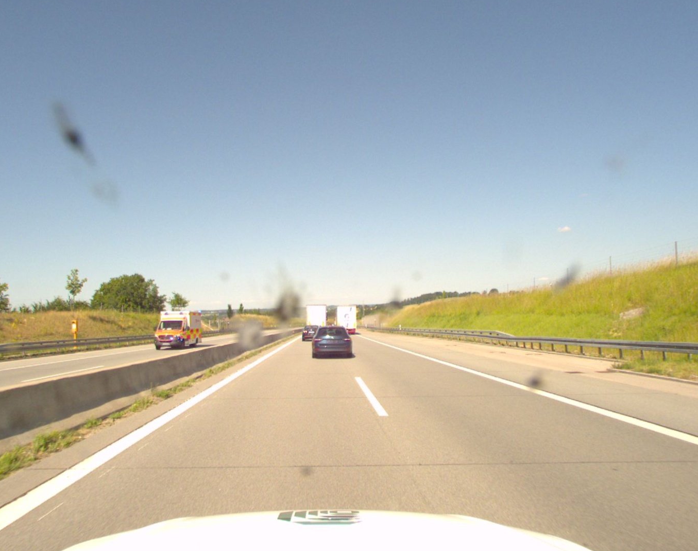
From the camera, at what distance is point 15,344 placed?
2746 centimetres

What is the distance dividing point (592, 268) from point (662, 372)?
67.4 ft

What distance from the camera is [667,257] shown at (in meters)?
27.6

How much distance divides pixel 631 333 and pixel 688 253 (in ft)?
23.4

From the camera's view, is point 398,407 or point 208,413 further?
point 398,407

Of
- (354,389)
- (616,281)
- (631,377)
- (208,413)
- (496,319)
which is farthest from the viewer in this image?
(496,319)

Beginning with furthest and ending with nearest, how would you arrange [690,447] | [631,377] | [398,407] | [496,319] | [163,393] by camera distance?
[496,319] → [631,377] → [163,393] → [398,407] → [690,447]

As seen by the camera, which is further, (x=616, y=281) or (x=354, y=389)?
(x=616, y=281)

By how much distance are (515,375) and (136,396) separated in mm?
10014

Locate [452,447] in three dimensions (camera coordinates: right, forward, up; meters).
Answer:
(1.23, 6.03, -2.08)

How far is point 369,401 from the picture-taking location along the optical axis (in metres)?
9.59

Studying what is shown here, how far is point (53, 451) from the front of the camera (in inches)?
225

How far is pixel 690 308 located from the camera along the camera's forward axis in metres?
20.0

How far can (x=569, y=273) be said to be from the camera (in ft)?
117

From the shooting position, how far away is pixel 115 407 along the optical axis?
331 inches

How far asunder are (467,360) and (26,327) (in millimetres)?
34010

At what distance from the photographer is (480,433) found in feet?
22.2

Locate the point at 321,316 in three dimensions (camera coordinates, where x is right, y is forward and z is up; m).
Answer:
(-3.82, 63.55, -5.36)

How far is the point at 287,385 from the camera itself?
12.2 meters

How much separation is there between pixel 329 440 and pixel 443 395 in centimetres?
470

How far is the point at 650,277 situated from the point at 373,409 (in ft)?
74.2

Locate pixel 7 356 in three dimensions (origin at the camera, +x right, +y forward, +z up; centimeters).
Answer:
(-2089, 2865, -487)
